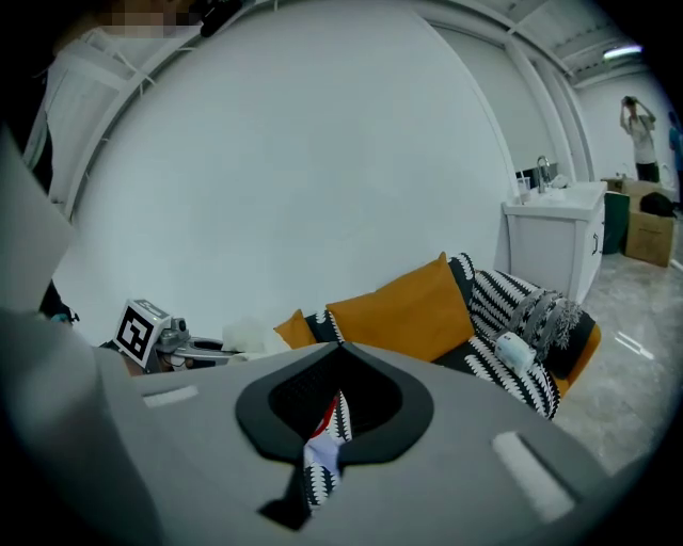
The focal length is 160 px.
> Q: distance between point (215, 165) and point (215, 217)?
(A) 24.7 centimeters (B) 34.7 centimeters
(A) 24.7 centimeters
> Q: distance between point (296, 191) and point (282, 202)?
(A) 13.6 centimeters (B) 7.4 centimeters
(B) 7.4 centimeters
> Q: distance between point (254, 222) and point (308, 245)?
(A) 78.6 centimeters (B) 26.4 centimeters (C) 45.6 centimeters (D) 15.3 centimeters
(B) 26.4 centimeters
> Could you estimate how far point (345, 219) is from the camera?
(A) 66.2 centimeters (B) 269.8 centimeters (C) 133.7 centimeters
(A) 66.2 centimeters
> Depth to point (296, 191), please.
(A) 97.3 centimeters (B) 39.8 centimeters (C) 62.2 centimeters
(C) 62.2 centimeters
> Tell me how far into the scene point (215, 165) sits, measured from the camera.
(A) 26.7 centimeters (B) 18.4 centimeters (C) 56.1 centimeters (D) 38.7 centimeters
(C) 56.1 centimeters
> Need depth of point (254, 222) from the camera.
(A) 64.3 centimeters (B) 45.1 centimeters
(A) 64.3 centimeters
